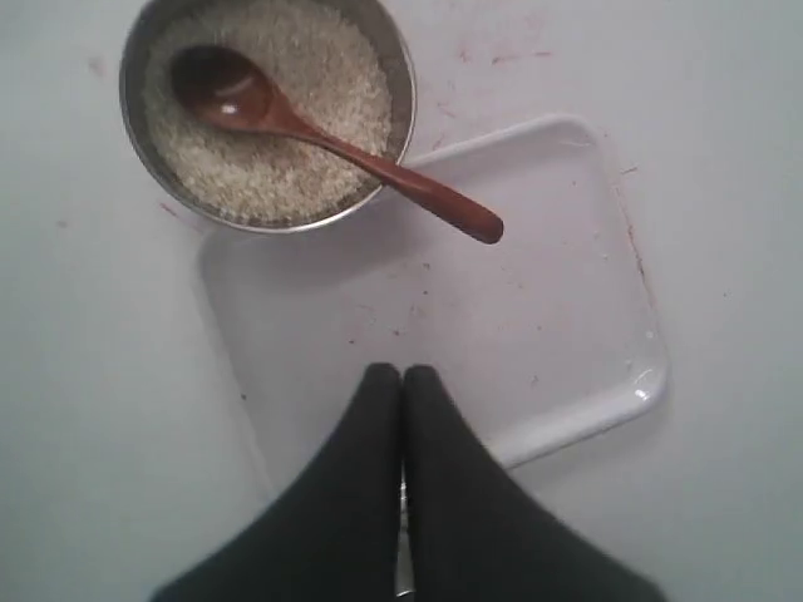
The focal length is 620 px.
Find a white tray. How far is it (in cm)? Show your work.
Pixel: (536, 326)
Edge pixels: (242, 386), (636, 254)
Span in the image = sqrt((636 - 242)^2 + (386 - 254)^2) = 416 px
Real span ≈ 26.1 cm
Distance from the camera = focal length * real span / span in the image = 620 * 26.1 / 416 = 38.9 cm
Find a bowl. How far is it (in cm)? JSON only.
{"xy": [369, 18], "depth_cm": 32.3}
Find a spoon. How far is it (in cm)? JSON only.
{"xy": [218, 84], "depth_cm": 31.5}
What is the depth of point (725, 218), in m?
0.42
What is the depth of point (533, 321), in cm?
39.1
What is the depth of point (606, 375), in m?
0.40
